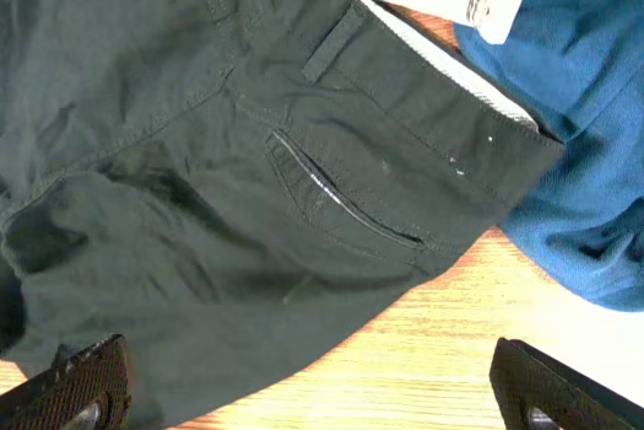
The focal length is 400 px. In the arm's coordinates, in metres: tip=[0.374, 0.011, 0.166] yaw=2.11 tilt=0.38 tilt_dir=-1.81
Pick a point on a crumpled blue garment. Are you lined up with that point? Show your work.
Crumpled blue garment: at (618, 175)
Spot straight below the gripper: (389, 229)
Gap right in the picture ≈ 0.116 m
Gap up in the picture ≈ 0.034 m
Picture right, in the arm's axes = (cos(yaw), sin(yaw)) = (cos(2.11), sin(2.11)) = (-0.513, 0.858)
Picture up, in the arm's axes = (-sin(yaw), cos(yaw)) = (-0.858, -0.513)
Move = gap right * picture right + gap up * picture up = 0.116 * (-0.513, 0.858) + 0.034 * (-0.858, -0.513) = (-0.089, 0.082) m
Goal = tip + move = (0.374, 0.011) + (-0.089, 0.082) = (0.285, 0.093) m
Distance to move = sqrt((-0.089)^2 + 0.082^2) = 0.121 m
Lined up (within 0.02 m)? 0.121 >= 0.02, so no
